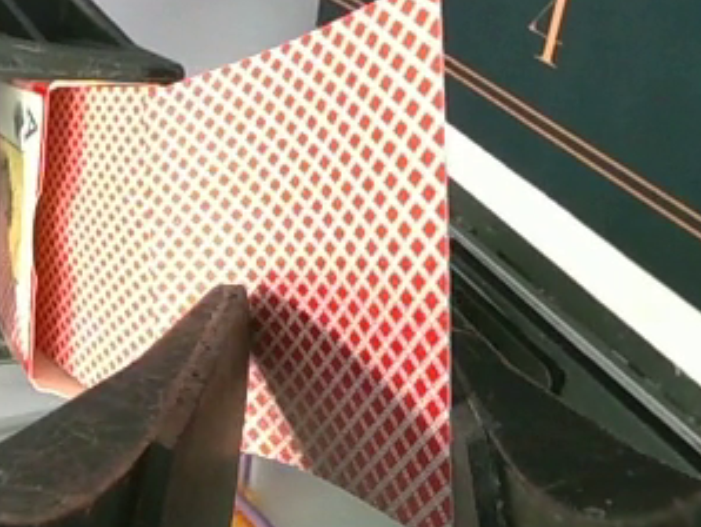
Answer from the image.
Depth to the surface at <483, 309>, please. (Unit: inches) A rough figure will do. It's roughly 23 inches from the lens.
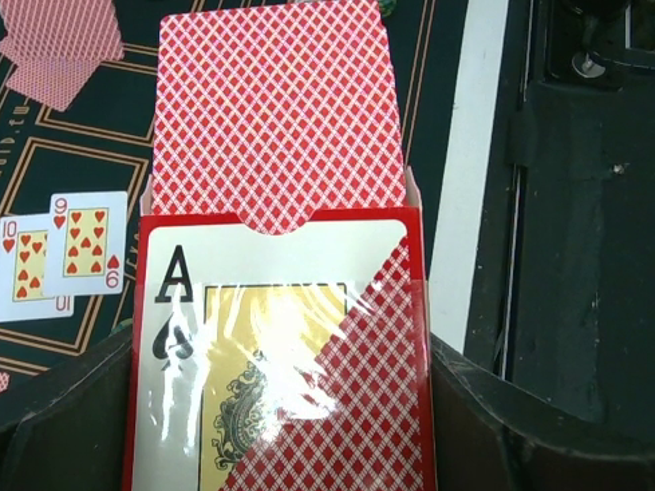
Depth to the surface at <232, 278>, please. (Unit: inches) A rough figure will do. It's roughly 5 inches from the lens.
